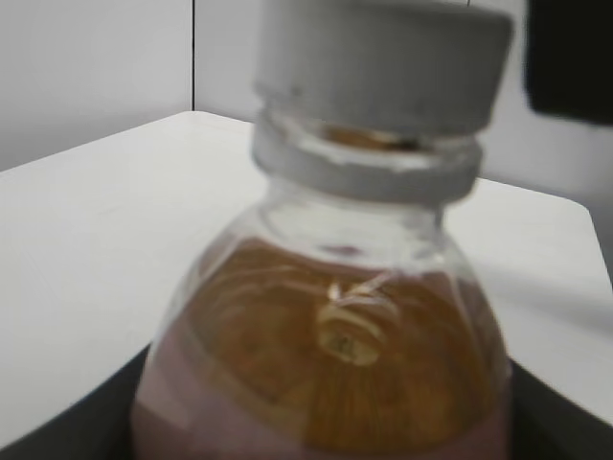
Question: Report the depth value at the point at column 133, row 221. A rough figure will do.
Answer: 42 centimeters

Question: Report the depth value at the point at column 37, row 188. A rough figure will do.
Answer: 45 centimeters

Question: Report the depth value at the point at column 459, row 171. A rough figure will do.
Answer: 61 centimeters

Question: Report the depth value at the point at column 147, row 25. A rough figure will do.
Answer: 63 centimeters

